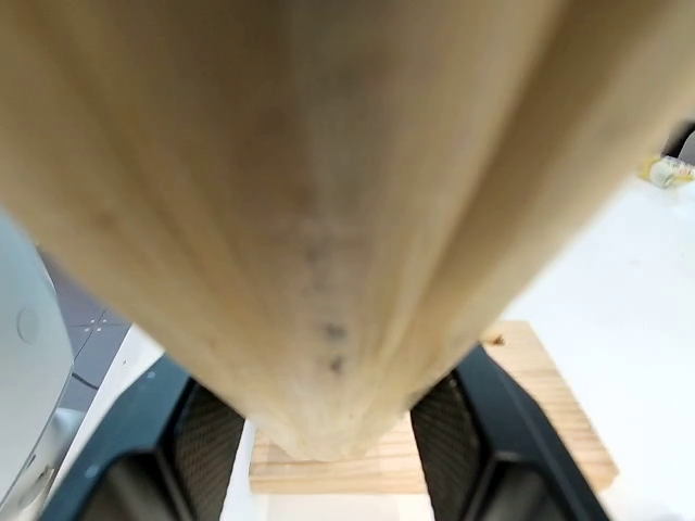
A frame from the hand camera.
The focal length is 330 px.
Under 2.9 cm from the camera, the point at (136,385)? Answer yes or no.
No.
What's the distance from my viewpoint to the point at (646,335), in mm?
318 mm.
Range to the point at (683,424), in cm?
24.9 cm.
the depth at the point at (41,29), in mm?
33 mm.
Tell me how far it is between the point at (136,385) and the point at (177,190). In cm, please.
4.5 cm.
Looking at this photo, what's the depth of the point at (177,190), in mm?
41 mm.
